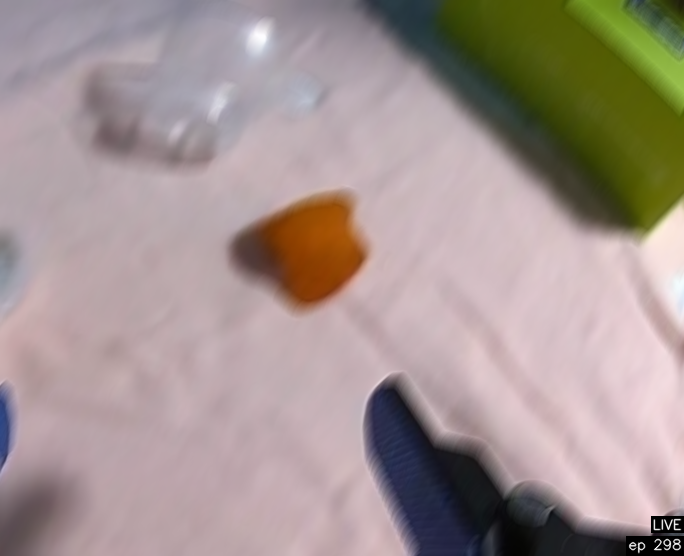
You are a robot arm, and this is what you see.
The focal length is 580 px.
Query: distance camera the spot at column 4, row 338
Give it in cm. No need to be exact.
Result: Around 19 cm
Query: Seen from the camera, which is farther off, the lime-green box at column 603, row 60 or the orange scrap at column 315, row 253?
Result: The lime-green box
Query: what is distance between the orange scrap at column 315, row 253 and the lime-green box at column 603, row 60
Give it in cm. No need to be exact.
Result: Around 21 cm
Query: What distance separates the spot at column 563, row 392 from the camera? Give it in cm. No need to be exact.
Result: Around 26 cm
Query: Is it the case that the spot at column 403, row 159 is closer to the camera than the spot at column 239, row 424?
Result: No
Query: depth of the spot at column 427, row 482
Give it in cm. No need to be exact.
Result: Around 9 cm
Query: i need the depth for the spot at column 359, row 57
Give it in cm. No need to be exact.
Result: Around 34 cm
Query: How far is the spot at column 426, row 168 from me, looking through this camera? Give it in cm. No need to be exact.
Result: Around 30 cm
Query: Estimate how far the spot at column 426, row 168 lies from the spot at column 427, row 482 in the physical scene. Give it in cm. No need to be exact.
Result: Around 23 cm
